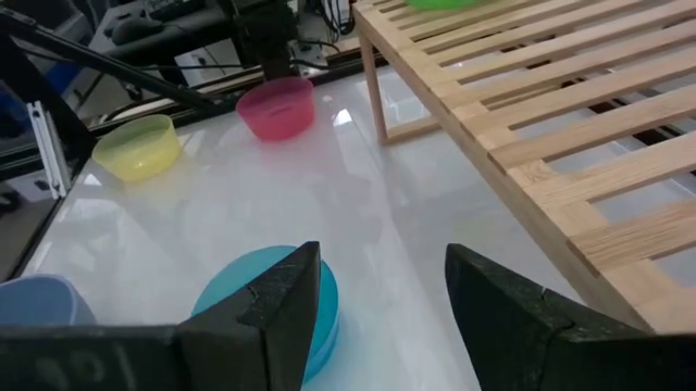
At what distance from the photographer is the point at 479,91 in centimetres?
20.2

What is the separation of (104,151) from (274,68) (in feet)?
0.951

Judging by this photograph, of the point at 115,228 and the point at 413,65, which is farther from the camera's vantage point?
the point at 115,228

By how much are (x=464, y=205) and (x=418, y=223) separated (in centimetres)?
5.3

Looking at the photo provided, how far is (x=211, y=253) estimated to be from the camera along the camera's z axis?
0.383 meters

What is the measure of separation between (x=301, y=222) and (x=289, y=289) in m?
0.322

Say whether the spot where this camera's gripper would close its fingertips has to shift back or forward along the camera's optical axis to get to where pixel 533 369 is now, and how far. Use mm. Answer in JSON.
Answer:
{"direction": "back", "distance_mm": 45}

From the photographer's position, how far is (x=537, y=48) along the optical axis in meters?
0.225

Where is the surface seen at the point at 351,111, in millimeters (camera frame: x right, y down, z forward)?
(-2, -133, 542)

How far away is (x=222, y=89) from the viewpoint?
63.4 cm

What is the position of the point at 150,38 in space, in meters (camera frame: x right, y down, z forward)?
(-0.457, -0.361, 0.793)

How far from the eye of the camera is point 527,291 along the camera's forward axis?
7.3 centimetres

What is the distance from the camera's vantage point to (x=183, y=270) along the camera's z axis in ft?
1.222

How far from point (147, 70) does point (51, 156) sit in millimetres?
376

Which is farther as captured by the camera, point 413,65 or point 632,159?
point 413,65

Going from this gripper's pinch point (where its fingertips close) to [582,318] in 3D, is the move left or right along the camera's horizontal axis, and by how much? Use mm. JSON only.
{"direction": "right", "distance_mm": 30}

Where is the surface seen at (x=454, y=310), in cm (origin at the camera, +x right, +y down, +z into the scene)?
(2.8, 3.1, 9.8)

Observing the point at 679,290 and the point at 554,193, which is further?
the point at 554,193

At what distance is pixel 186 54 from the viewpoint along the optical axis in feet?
2.767

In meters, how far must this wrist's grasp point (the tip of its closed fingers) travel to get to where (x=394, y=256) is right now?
0.233

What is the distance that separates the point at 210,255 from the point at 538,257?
324mm

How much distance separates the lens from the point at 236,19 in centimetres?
53.1

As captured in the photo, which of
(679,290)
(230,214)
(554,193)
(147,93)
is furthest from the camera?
(147,93)

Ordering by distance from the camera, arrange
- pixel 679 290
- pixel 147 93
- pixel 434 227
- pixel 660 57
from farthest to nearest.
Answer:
pixel 147 93
pixel 434 227
pixel 660 57
pixel 679 290

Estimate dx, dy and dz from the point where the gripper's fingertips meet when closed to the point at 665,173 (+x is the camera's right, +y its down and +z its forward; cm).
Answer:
(10.9, -2.8, 2.6)

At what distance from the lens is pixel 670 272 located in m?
0.278

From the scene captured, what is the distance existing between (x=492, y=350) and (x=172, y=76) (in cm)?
90.3
